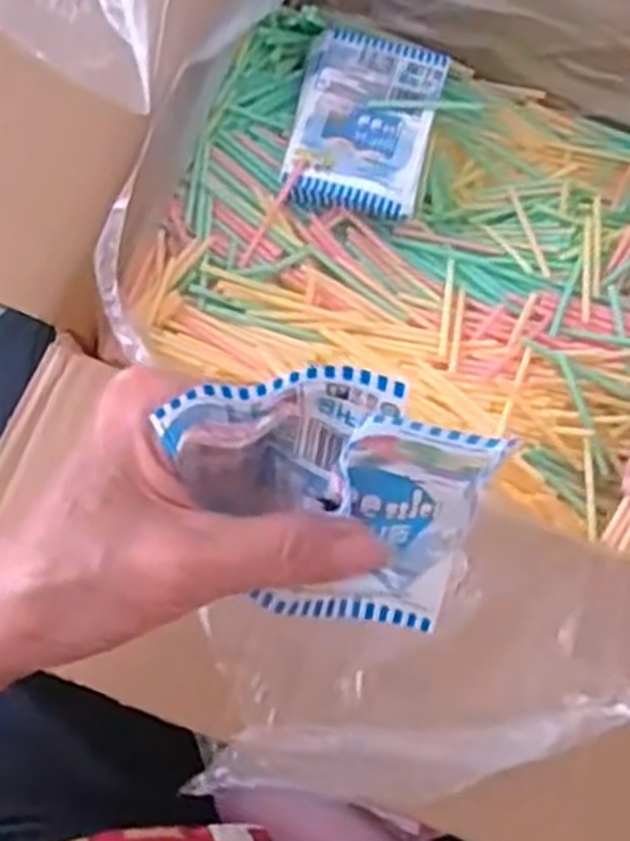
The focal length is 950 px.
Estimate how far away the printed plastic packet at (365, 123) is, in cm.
50.4
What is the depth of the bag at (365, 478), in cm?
25.7
